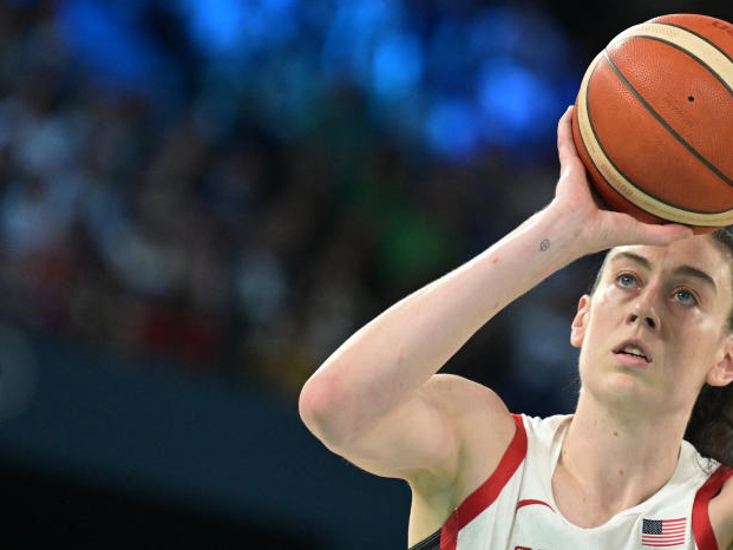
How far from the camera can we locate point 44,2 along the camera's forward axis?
16395mm

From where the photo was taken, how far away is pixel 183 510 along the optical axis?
49.9 feet

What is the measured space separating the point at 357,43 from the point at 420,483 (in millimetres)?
13650

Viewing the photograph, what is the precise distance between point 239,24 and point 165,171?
12.2ft

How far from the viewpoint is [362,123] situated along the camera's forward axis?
62.2ft

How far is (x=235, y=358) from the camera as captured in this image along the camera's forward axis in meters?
14.8

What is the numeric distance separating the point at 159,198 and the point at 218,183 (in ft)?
3.13

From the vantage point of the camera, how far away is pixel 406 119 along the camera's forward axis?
65.2 feet

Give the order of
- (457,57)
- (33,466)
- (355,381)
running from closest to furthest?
(355,381), (33,466), (457,57)

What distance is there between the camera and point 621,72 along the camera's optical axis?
21.2 feet

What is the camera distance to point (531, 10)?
2350 cm

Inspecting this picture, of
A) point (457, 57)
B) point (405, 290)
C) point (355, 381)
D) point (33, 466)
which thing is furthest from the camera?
point (457, 57)

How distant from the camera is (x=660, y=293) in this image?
6655mm

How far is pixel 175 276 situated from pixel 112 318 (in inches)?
28.0

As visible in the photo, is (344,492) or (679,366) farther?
(344,492)

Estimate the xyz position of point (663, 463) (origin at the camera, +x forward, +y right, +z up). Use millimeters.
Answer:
(6785, 762, -482)

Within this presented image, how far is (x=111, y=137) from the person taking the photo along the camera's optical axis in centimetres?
1546

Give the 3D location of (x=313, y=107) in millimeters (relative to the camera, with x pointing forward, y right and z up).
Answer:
(18705, -374, 1175)

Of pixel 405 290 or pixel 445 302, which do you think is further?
pixel 405 290

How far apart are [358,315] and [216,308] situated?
4.70 feet

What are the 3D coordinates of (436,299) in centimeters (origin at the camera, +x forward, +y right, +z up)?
(599, 16, -5)

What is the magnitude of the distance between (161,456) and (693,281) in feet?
25.2
